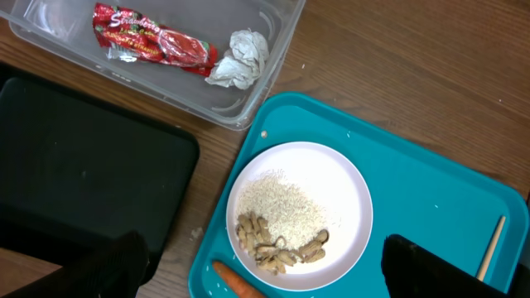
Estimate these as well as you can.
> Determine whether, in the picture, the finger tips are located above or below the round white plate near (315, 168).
In the picture, the finger tips are below the round white plate near (315, 168).
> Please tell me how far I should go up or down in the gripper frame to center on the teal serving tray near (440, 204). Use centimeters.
Go 16.1 cm down.
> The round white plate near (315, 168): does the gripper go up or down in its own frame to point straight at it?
Move the gripper down.
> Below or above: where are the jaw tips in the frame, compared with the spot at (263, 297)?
The jaw tips appear above the spot at (263, 297) in the frame.
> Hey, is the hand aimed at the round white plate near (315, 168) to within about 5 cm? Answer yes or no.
no
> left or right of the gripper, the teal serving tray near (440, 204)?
Confirmed: right.
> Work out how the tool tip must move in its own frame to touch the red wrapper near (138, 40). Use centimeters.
Go 14.8 cm left, 5.0 cm up and 26.4 cm forward.
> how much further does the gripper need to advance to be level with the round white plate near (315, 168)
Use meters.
Around 0.236 m forward.
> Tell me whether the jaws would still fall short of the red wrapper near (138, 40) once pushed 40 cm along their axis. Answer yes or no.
no
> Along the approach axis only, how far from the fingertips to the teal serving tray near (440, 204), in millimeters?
Close to 233 mm.
